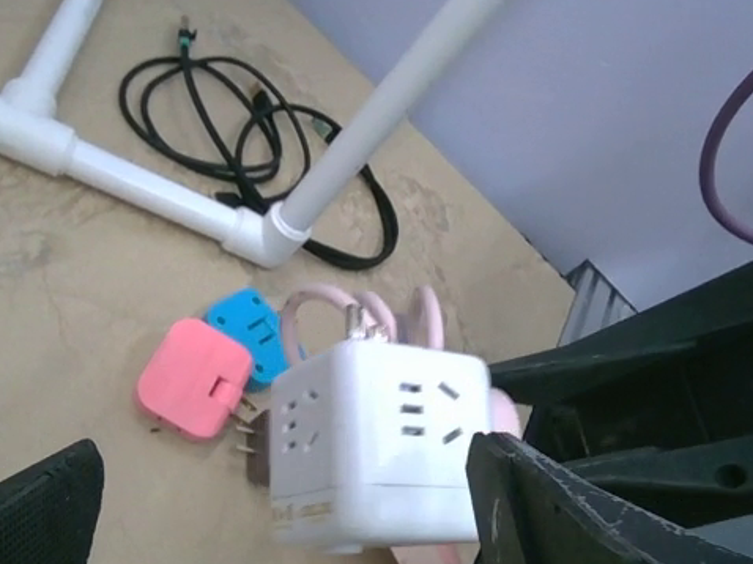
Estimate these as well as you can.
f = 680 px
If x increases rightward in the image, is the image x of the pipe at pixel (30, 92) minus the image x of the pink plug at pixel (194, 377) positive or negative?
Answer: negative
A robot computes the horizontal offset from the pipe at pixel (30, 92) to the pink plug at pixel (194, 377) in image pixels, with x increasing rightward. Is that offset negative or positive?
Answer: positive
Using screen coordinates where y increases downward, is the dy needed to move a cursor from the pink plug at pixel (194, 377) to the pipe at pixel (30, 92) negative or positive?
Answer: negative
